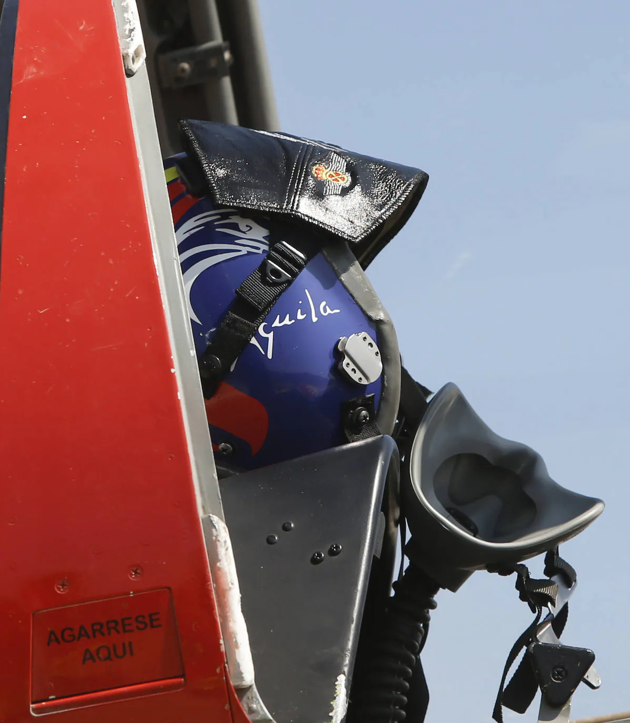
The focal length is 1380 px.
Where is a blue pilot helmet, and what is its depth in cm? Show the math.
Pixel: (309, 309)
Endpoints: (269, 133), (303, 454)
Size in the image = √((303 - 269)² + (454 - 133)²) = 323 px
Physical size ≈ 26.0 cm
Distance from the camera = focal length · physical size / size in the image = 1380 · 26.0 / 323 = 111.1 cm
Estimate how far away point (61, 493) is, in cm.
86.1
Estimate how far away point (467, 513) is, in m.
1.15
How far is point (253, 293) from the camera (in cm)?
108.5
